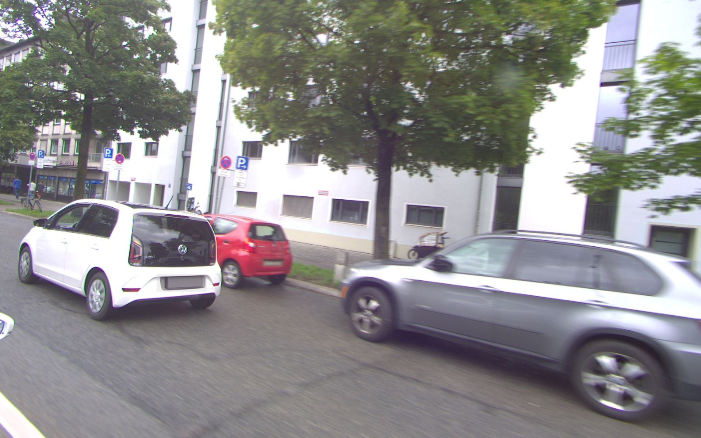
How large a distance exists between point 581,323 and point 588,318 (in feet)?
0.30

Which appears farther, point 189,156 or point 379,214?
point 189,156

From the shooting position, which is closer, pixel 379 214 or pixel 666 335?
pixel 666 335

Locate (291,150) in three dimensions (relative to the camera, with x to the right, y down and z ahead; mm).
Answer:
(-3362, -4203, 19990)

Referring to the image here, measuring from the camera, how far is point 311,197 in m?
19.0

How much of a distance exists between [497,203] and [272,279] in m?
11.5

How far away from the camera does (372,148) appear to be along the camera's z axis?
10149 mm

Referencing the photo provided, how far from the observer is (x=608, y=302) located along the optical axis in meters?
3.76

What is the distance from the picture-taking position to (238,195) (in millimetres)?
21690

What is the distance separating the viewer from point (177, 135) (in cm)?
2457

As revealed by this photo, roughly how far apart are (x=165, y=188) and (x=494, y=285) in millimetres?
25435

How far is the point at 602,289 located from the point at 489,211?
1106 cm

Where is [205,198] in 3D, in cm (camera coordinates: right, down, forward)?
(-954, -193, 2344)

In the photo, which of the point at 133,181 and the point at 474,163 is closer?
the point at 474,163

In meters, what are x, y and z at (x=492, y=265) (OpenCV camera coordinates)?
(1.69, 0.42, 4.35)

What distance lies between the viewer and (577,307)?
3.90 meters

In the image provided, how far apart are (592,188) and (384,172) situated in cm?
437

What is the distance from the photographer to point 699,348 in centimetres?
338

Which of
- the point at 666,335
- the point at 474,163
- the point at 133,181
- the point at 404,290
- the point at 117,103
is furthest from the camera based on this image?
the point at 133,181

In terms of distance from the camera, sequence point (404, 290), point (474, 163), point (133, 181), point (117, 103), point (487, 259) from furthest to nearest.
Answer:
1. point (133, 181)
2. point (117, 103)
3. point (474, 163)
4. point (404, 290)
5. point (487, 259)

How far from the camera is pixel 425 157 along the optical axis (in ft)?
31.7

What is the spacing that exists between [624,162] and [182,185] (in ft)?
81.6

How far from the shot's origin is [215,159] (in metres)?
23.4
